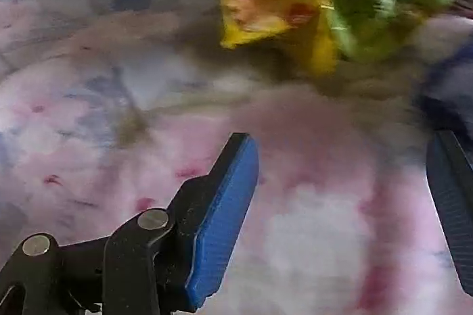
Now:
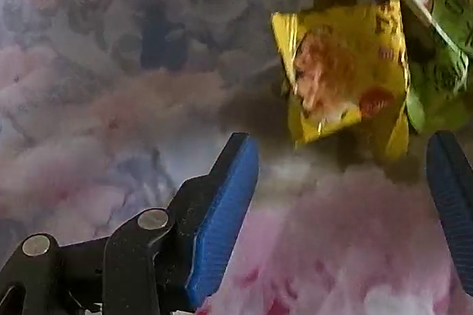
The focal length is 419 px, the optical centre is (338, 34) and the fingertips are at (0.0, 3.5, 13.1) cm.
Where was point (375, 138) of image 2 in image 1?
[300, 50]
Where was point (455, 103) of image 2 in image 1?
[384, 33]
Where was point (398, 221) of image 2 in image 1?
[325, 129]
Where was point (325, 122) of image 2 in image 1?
[254, 29]
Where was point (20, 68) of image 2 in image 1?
[10, 18]
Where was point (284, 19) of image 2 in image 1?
out of view
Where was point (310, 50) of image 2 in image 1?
out of view
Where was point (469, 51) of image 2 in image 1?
out of view
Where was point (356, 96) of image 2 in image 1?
[283, 11]
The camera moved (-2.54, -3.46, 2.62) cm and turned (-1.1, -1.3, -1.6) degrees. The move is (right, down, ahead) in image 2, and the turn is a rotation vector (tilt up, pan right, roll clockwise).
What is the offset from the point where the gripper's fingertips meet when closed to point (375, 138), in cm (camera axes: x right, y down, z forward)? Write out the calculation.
In image 1: (300, 50)
Lens distortion: small
With the camera's turn undone = (300, 50) rotated by (1.1, 1.3, 1.6) degrees = (309, 41)
Shift in y = 41 - 138 = -97 px
Pixels from centre = 41 - 34 = 7 px
Depth = (focal length * move down - pixels from centre * move ahead) / shift = (419 * (-3.46) - 7 * 2.62) / (-97) = (-1449.74 - 18.34) / (-97) = -1468.08 / (-97) = 15.1 cm
Right of the camera = (x - centre x) * depth / focal length = (375 - 338) * 15.1 / 419 = 1.3 cm
Down from the camera = (y - centre y) * depth / focal length = (138 - 34) * 15.1 / 419 = 3.7 cm
Offset = (right, down, depth) - fingertips = (1.3, 3.7, 15.1) - (0.0, 3.5, 13.1) = (1.3, 0.2, 2.0) cm
Between the fingers? no
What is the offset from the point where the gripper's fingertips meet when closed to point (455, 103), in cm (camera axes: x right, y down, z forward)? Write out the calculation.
In image 1: (384, 33)
Lens distortion: small
With the camera's turn undone = (384, 33) rotated by (1.1, 1.3, 1.6) degrees = (394, 26)
Shift in y = 26 - 103 = -77 px
Pixels from centre = 26 - 34 = -8 px
Depth = (focal length * move down - pixels from centre * move ahead) / shift = (419 * (-3.46) - (-8) * 2.62) / (-77) = (-1449.74 - (-20.96)) / (-77) = -1428.78 / (-77) = 18.6 cm
Right of the camera ~ 5.4 cm
Down from the camera ~ 3.1 cm
Offset = (right, down, depth) - fingertips = (5.4, 3.1, 18.6) - (0.0, 3.5, 13.1) = (5.4, -0.4, 5.5) cm
Between the fingers? no
